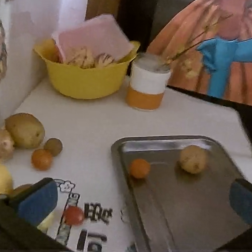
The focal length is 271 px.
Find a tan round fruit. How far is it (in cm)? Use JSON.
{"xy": [193, 159], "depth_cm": 41.4}
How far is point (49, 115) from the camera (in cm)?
49.1
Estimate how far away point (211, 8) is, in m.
0.80
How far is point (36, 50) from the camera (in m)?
0.51
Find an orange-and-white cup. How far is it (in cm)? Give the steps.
Position in the image: (147, 86)
Edges: (143, 110), (154, 54)
Apparent size = √((154 - 143)² + (110 - 54)²) = 57 px
Physical size ≈ 11.9 cm
Distance = focal length · physical size / apparent size = 271 · 11.9 / 57 = 56.6 cm
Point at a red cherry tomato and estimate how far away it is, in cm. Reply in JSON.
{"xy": [73, 216], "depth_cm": 29.6}
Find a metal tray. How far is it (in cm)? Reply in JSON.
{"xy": [225, 172], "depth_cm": 43.9}
